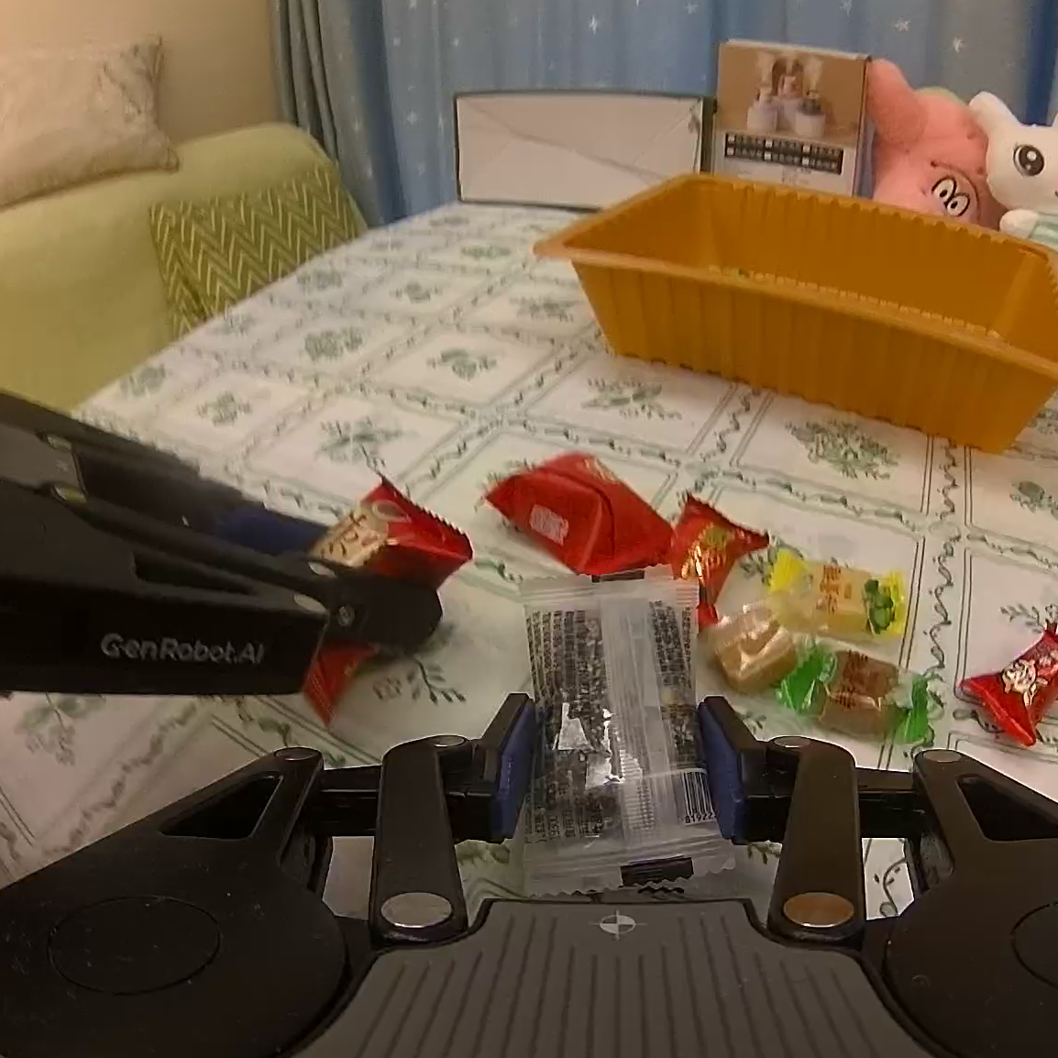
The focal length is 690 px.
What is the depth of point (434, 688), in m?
0.193
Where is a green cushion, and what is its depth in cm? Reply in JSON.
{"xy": [223, 250], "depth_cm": 101.4}
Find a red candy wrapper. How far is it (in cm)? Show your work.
Location: (569, 503)
Opposite edges: (552, 554), (616, 476)
Span in pixels = sqrt((616 - 552)**2 + (554 - 476)**2) = 101 px
True span ~ 3.3 cm
Distance from the camera = focal length * true span / span in pixels = 690 * 3.3 / 101 = 22.5 cm
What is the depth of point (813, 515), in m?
0.255
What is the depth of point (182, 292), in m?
1.042
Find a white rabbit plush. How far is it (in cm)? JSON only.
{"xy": [1042, 181], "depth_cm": 43.0}
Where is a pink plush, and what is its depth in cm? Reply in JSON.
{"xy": [931, 143], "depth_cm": 48.9}
